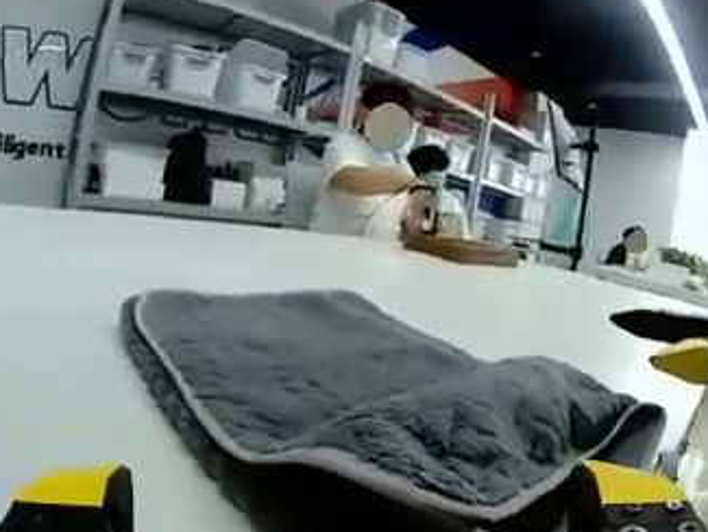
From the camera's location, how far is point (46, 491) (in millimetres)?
73

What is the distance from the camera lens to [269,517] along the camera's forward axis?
0.563 feet

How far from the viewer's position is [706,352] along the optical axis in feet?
0.69

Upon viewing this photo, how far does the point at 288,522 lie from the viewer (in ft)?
0.56

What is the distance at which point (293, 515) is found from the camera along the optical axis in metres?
0.17

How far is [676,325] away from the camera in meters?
0.26

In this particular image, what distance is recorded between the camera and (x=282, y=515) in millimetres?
173

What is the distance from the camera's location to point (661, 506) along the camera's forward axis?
0.236 feet

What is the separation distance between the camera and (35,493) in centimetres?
7.2

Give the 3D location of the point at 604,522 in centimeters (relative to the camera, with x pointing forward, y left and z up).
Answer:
(7.1, -5.0, -5.0)
